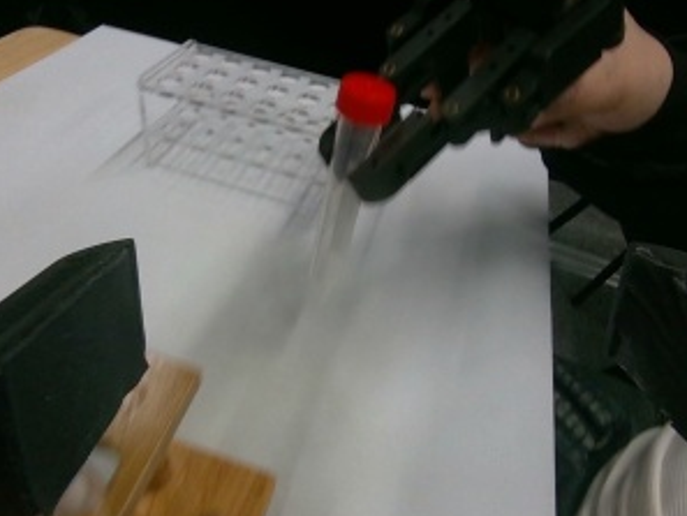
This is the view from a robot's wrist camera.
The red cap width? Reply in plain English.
The estimated width of the red cap is 2.1 cm.
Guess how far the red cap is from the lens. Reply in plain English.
The distance from the camera to the red cap is 17.8 cm.
